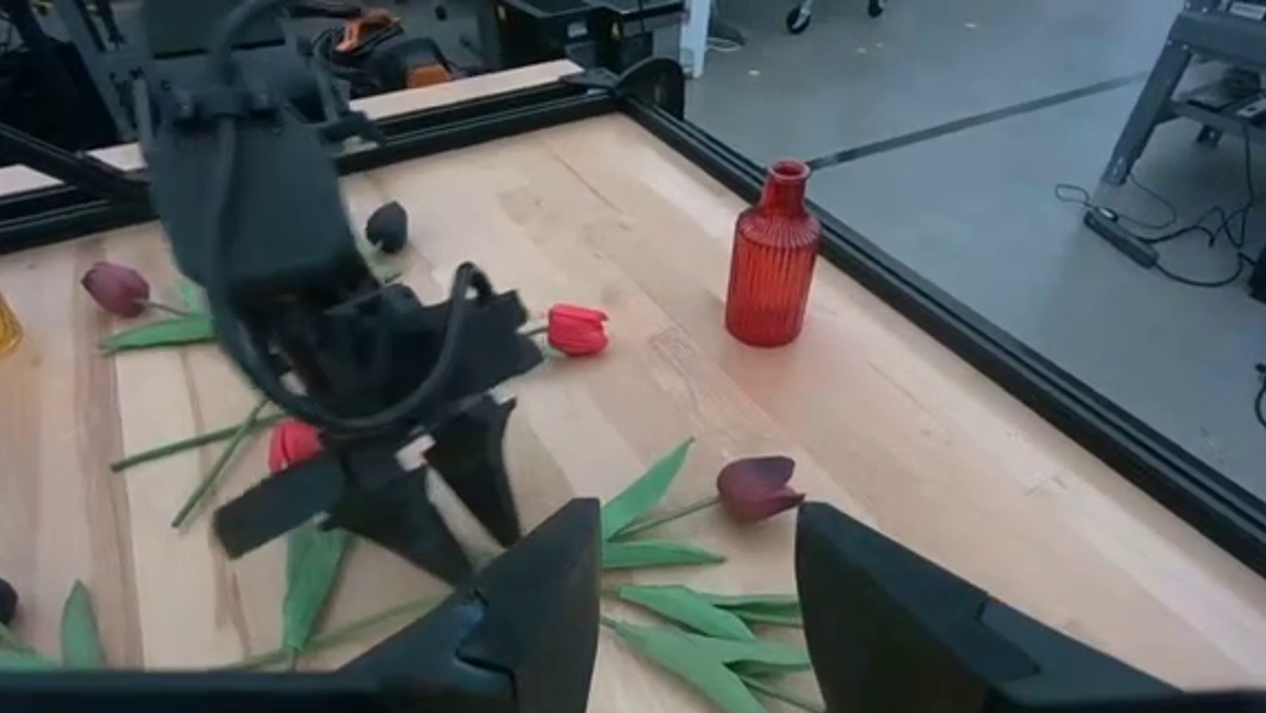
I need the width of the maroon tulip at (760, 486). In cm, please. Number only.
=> 4.3
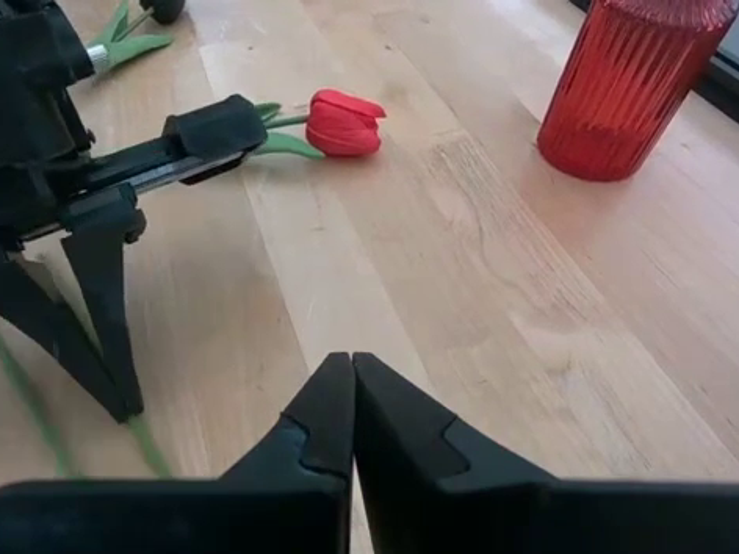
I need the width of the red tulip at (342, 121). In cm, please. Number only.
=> 4.1
